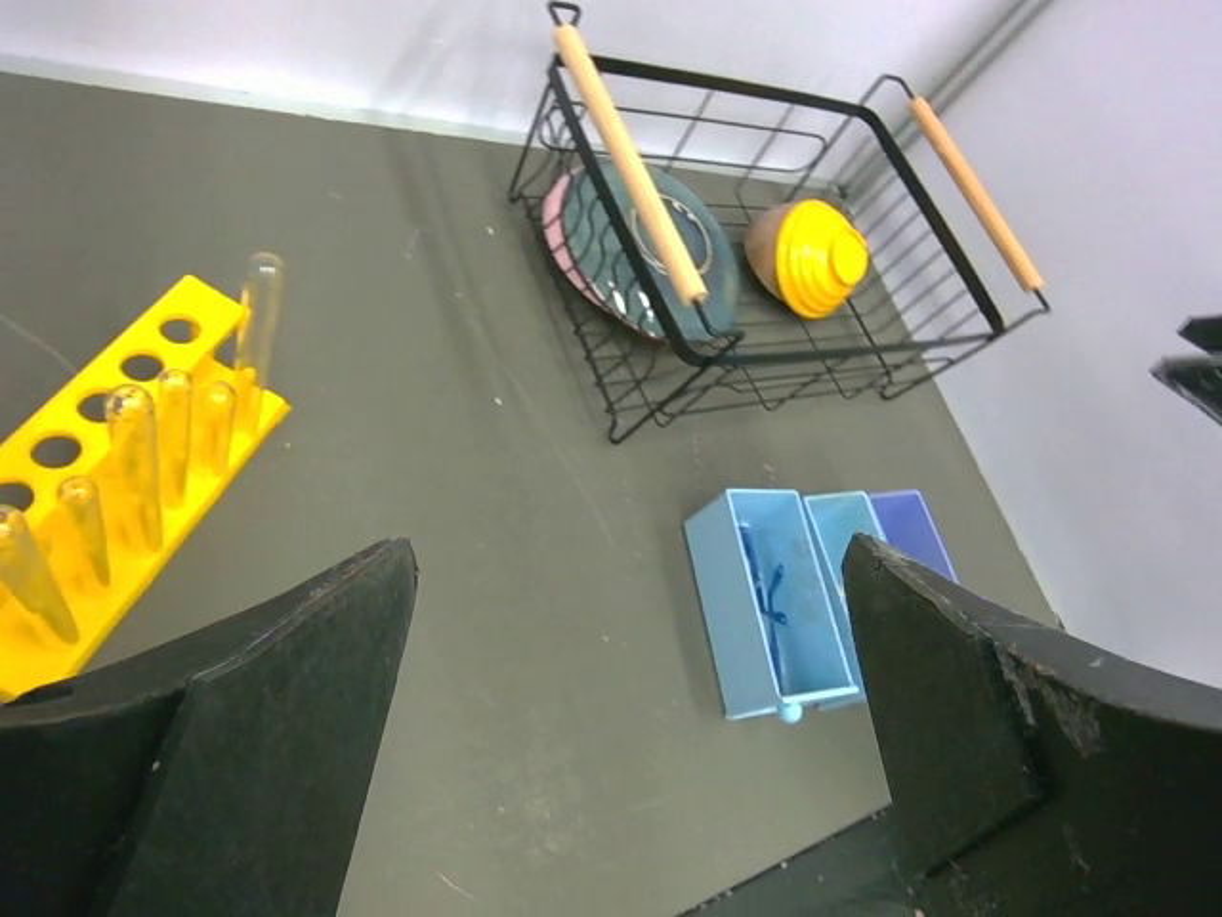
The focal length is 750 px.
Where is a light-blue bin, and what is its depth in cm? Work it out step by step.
Location: (808, 677)
Edge pixels: (706, 622), (823, 587)
Size in the image = √((823 − 706)² + (622 − 587)²) = 122 px
Physical size ≈ 9.8 cm
Distance = focal length × physical size ÷ size in the image = 750 × 9.8 ÷ 122 = 60.2 cm
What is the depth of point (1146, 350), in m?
0.783
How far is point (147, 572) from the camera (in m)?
0.435
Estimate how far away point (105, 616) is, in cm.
41.6
